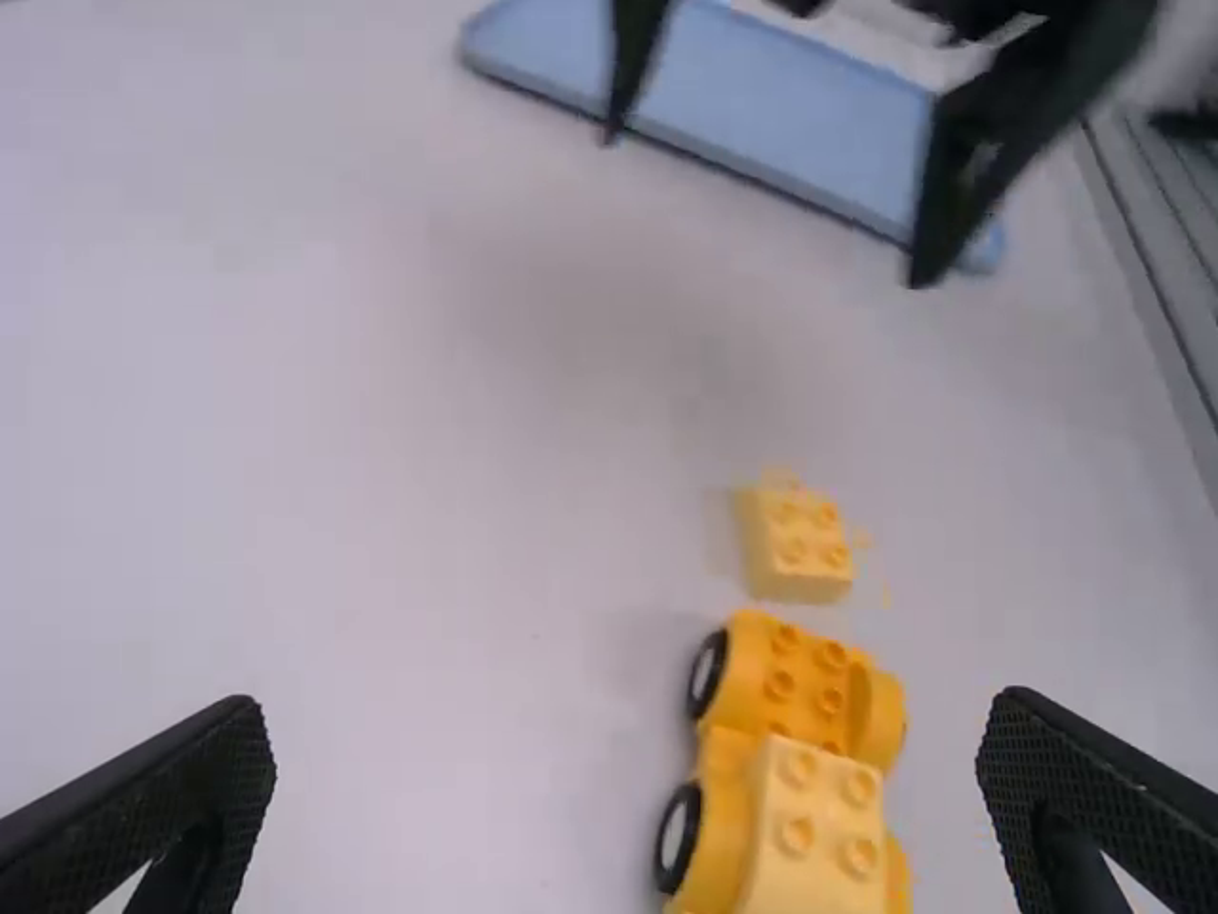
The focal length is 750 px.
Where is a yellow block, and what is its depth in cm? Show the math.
Position in the image: (796, 553)
Endpoints: (787, 481), (803, 601)
Size in pixels = √((803 − 787)² + (601 − 481)²) = 121 px
Real size ≈ 4.5 cm
Depth = focal length × real size / size in pixels = 750 × 4.5 / 121 = 27.9 cm
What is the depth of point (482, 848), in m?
0.191
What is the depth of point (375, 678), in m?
0.211
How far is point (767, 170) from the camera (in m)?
0.462
